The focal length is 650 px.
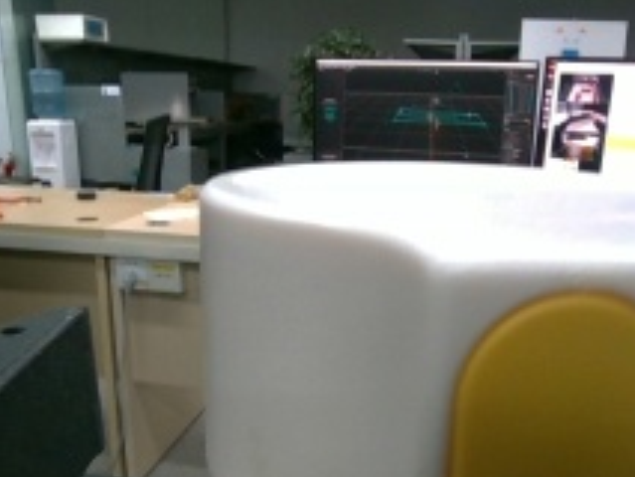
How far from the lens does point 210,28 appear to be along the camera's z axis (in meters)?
5.74

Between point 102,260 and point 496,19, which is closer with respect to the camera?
point 102,260

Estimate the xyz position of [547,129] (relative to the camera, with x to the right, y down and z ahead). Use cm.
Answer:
(62.8, -29.6, 177.9)

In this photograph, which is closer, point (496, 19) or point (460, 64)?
point (460, 64)

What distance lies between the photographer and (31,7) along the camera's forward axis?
16.534ft

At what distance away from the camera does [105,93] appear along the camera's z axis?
16.487ft

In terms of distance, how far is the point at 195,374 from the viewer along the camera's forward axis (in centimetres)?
166.4

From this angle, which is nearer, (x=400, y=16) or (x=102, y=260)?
(x=102, y=260)

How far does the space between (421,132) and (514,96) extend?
0.27 m

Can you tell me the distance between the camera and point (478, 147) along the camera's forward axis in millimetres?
1823

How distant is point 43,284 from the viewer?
1.58 metres

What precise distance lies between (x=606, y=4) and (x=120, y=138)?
382.7 cm

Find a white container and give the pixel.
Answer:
[454, 403]

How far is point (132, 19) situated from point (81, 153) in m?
1.41

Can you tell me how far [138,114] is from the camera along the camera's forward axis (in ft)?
16.68

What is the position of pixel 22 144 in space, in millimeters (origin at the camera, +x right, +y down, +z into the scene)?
(-2194, -692, 4971)

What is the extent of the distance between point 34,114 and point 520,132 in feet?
13.71

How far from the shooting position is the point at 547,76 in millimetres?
1769
